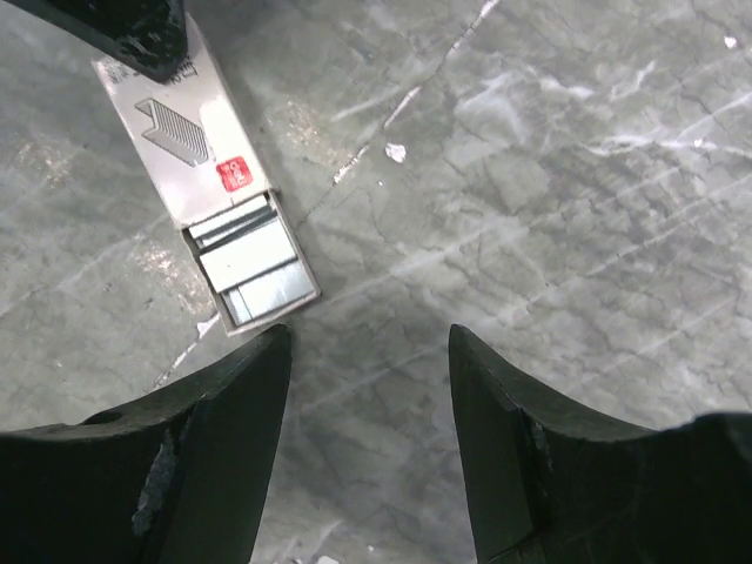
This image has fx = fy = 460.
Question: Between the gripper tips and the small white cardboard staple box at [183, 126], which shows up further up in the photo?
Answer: the small white cardboard staple box at [183, 126]

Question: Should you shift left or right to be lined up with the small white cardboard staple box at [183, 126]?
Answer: left

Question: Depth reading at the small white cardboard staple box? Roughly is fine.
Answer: 13 cm

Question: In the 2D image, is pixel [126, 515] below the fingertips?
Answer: yes

